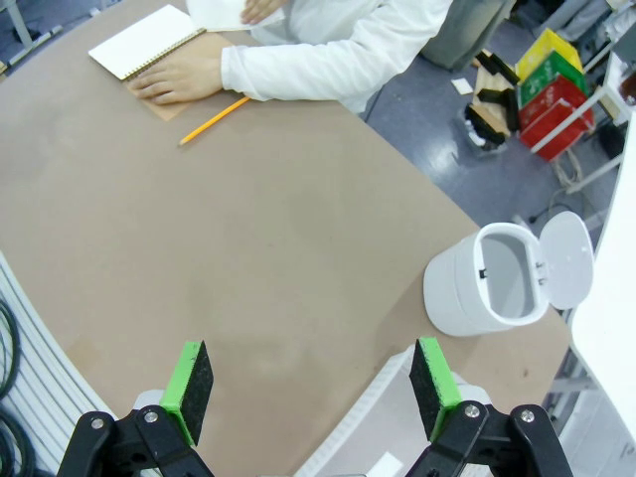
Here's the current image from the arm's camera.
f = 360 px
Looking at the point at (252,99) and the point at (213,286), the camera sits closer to the point at (213,286).
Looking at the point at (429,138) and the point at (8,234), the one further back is the point at (429,138).
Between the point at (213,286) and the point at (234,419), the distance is 7.0 in.
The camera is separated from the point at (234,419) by 16.6 in.
